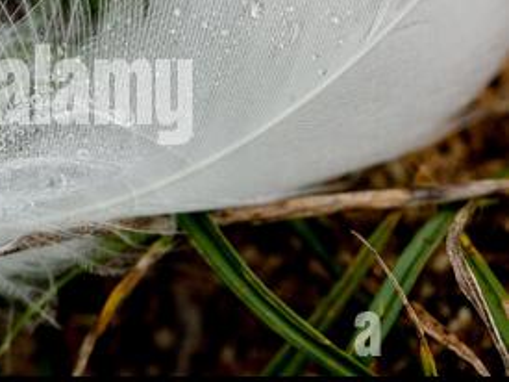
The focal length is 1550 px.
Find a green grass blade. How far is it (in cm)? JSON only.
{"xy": [265, 297], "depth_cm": 11.4}
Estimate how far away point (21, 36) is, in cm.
11.1
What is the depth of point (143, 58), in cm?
10.8
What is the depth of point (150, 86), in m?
0.107
